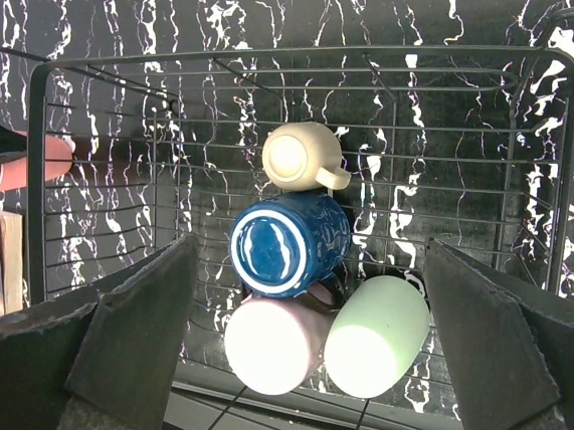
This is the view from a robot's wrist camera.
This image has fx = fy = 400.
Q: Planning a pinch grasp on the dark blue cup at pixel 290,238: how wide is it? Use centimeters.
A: 8 cm
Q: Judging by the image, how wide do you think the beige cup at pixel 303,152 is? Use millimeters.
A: 72 mm
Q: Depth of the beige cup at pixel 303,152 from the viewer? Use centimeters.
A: 34 cm
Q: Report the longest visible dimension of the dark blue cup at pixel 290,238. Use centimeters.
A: 11 cm
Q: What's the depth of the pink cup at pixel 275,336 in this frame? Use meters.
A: 0.33 m
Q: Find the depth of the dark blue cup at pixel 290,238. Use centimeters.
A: 32 cm
